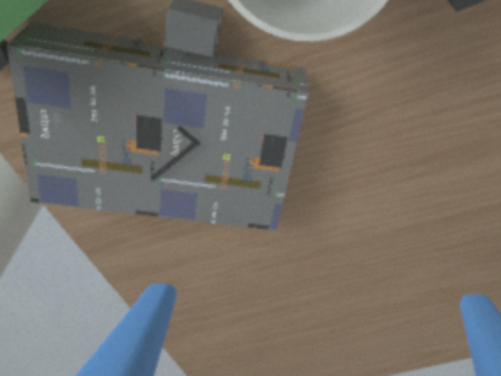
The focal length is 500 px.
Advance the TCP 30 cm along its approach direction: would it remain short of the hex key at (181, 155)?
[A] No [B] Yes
[A]
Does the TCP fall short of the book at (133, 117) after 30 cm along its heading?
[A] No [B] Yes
[A]
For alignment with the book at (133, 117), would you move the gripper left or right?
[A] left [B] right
[A]
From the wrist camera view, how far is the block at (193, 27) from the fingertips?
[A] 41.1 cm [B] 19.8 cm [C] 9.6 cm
[B]
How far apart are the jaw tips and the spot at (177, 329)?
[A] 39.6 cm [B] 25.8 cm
[A]
